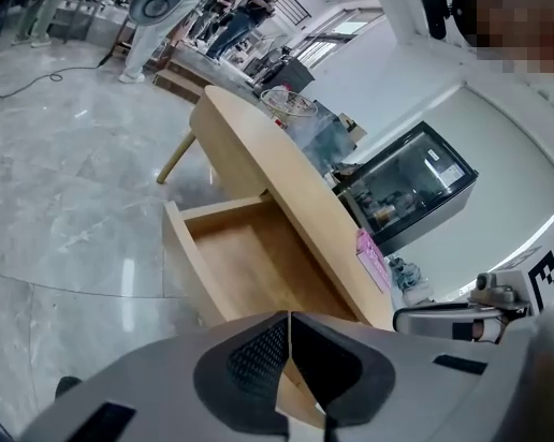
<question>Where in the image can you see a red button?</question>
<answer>I don't see the red button anywhere in the frame.</answer>
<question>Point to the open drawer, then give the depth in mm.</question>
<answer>[248, 263], 310 mm</answer>
